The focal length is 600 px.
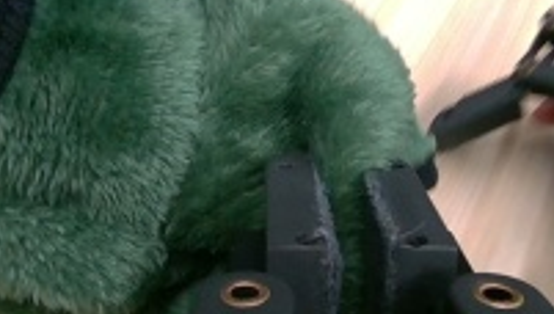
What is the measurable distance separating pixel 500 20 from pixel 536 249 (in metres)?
0.136

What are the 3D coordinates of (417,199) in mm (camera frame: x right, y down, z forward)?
(21, 6, 89)

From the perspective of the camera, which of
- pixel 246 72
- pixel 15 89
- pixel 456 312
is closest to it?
pixel 456 312

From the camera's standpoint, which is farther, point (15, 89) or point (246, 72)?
point (246, 72)

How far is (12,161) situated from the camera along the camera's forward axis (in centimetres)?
9.6

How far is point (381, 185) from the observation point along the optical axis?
9.3 cm

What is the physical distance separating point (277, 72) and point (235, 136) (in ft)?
0.048

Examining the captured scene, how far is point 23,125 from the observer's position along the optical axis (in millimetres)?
95

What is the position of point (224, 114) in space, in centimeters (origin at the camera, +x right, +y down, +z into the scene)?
(-1.0, -0.8, 11.7)

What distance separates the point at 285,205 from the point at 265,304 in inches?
0.86

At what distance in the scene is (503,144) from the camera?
27.3 cm

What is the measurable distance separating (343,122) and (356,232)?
2.0 cm

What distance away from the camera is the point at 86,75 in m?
0.098

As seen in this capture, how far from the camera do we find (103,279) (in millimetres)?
104

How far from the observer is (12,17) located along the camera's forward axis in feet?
0.303

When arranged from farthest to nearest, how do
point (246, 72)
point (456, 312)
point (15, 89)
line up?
1. point (246, 72)
2. point (15, 89)
3. point (456, 312)

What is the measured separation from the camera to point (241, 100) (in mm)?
117

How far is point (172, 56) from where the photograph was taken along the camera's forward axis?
0.344 feet

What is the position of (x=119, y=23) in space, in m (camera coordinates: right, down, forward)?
(-0.026, -0.022, 0.099)

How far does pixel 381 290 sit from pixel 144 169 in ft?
0.154

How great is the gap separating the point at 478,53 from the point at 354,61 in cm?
21.3

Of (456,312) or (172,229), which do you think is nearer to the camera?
(456,312)

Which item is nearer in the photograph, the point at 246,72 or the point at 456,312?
the point at 456,312
